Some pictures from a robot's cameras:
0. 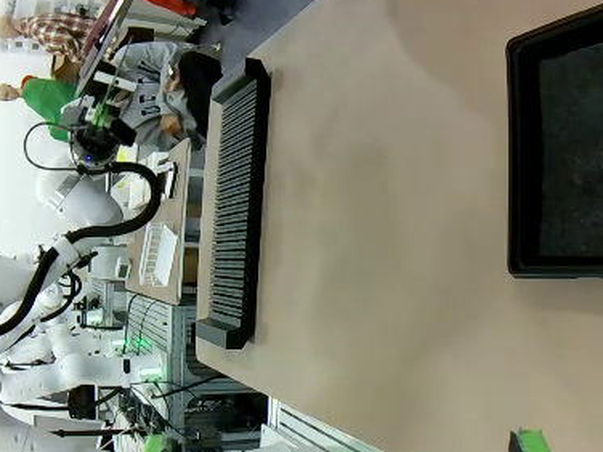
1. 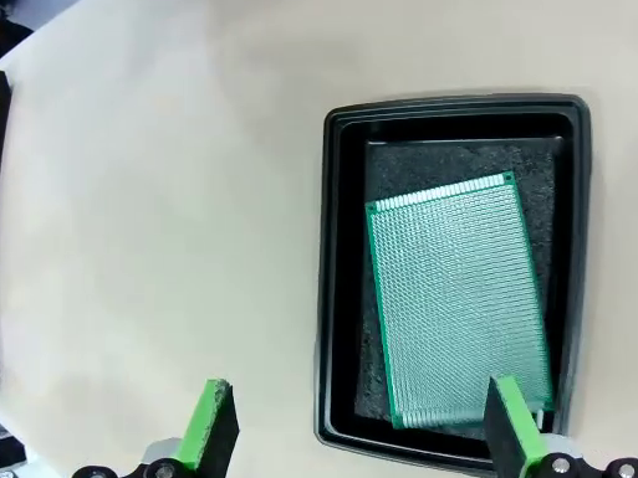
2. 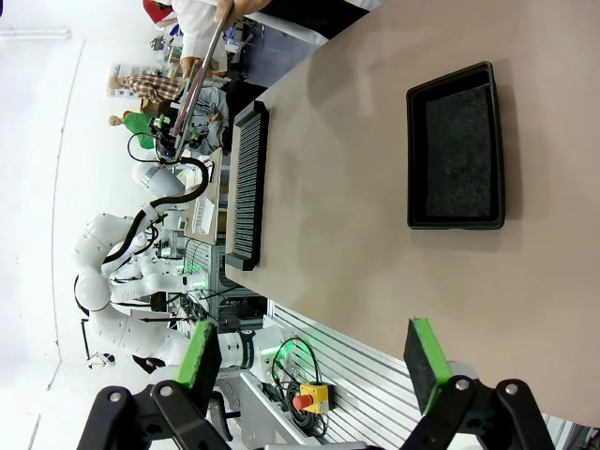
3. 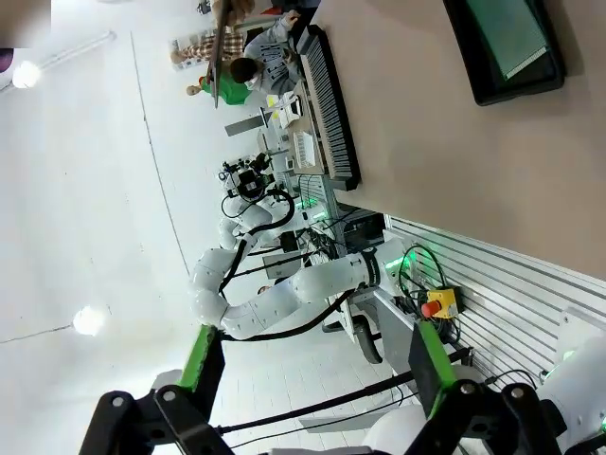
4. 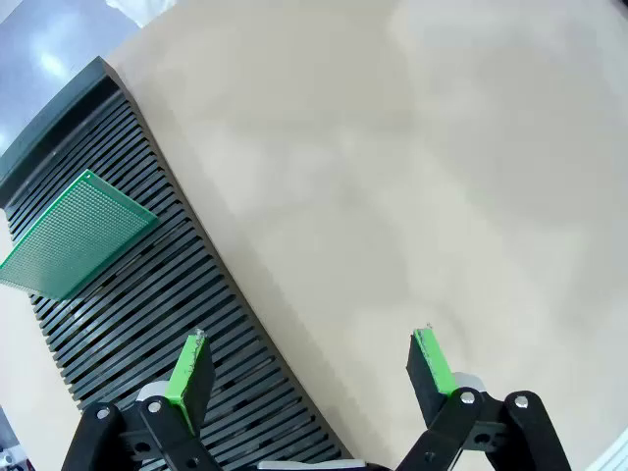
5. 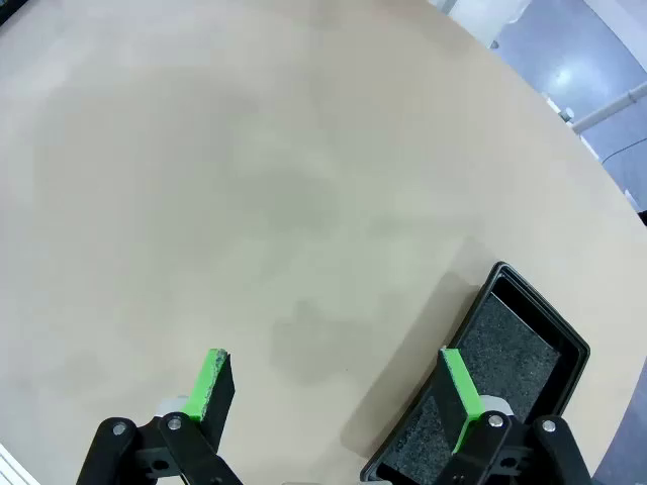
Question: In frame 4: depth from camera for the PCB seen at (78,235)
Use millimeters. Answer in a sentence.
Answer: The camera sees the PCB seen at (78,235) at a depth of 206 millimetres.

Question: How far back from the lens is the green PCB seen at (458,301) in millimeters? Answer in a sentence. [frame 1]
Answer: From where the picture was taken, the green PCB seen at (458,301) is about 218 millimetres away.

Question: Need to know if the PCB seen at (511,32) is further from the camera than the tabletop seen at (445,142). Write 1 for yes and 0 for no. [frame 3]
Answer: 0

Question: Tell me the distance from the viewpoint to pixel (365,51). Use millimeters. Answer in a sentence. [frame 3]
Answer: By my estimate, pixel (365,51) is 644 millimetres from the camera.

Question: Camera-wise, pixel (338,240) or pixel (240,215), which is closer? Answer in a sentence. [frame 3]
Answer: Checking pixel (338,240) against pixel (240,215), the one with less depth is pixel (240,215).

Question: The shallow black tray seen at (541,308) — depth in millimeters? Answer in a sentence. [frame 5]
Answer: From the lens, the shallow black tray seen at (541,308) is about 255 millimetres away.

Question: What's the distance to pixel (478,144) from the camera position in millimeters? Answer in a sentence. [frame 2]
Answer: The camera is separated from pixel (478,144) by 343 millimetres.

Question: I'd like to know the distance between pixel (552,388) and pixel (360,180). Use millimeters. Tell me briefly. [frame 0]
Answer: Straight-line distance, pixel (552,388) to pixel (360,180): 354 millimetres.

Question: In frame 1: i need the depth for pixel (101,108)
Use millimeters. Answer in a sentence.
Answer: From the lens, pixel (101,108) is about 399 millimetres away.

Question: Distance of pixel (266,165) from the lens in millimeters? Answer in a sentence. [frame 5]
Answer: The photo places pixel (266,165) at a depth of 258 millimetres.

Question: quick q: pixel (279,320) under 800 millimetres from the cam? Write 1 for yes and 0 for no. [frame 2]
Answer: 0

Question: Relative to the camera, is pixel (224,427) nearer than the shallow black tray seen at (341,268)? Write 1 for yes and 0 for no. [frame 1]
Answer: 1

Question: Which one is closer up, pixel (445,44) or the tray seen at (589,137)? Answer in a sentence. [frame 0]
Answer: Between the tray seen at (589,137) and pixel (445,44), the nearer to the camera turns out to be the tray seen at (589,137).

